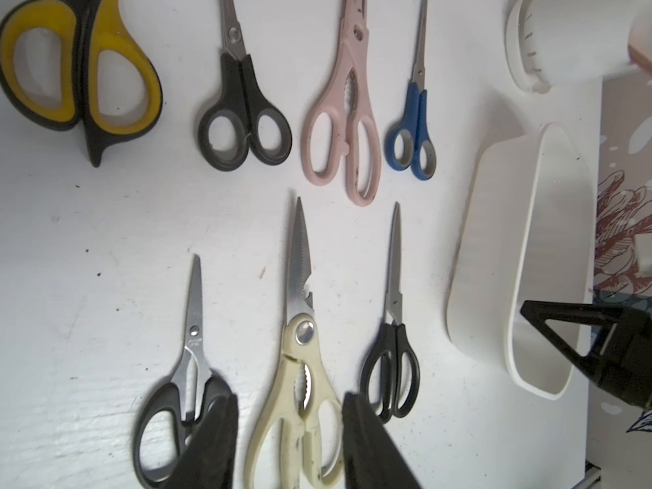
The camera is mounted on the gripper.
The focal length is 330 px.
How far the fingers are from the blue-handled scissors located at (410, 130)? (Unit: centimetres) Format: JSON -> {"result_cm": 25.3}
